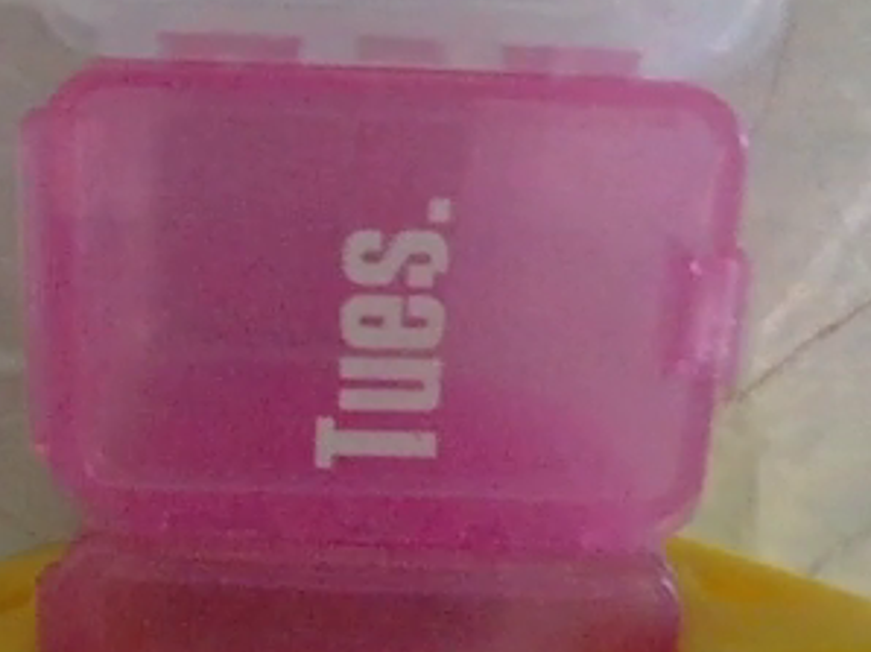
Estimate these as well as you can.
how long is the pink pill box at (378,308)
4.0 cm
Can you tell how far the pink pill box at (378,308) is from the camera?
6.3 cm
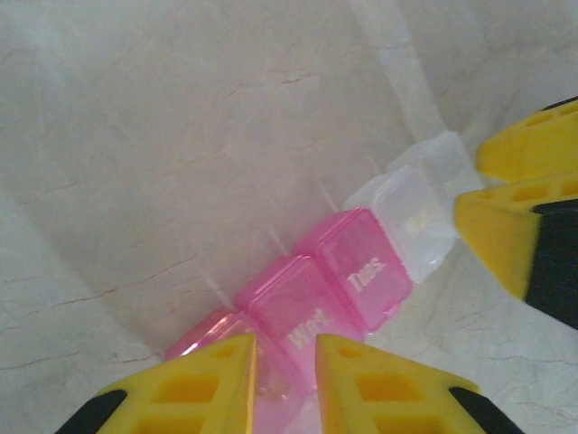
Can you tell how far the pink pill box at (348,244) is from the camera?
12.2 cm
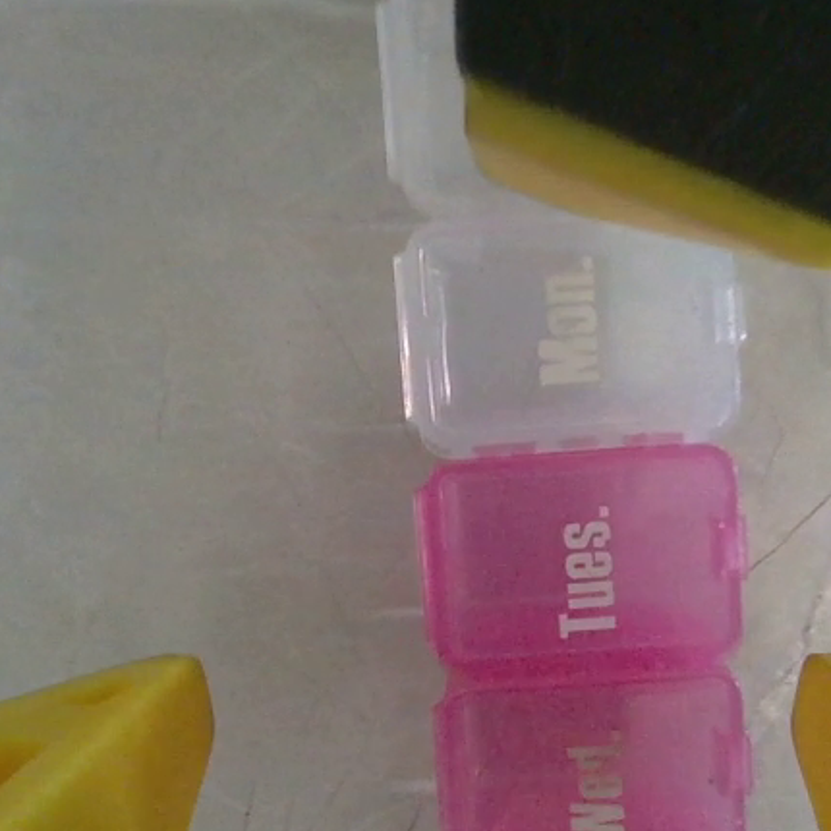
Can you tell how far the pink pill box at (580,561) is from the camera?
9.3 cm
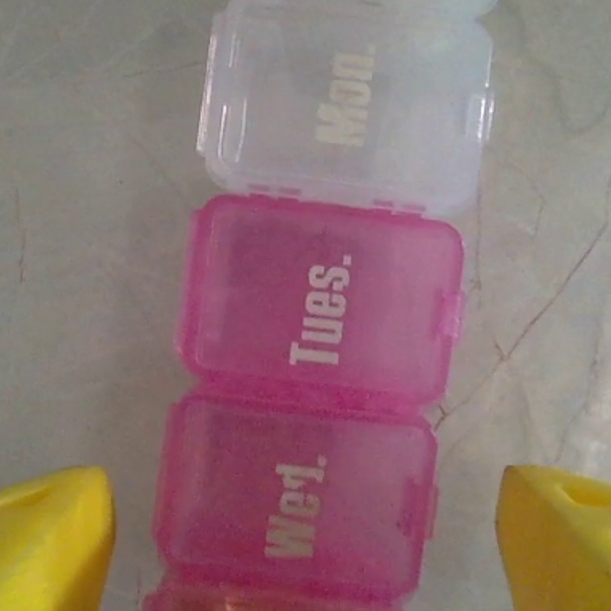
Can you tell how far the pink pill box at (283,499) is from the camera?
9.3 cm
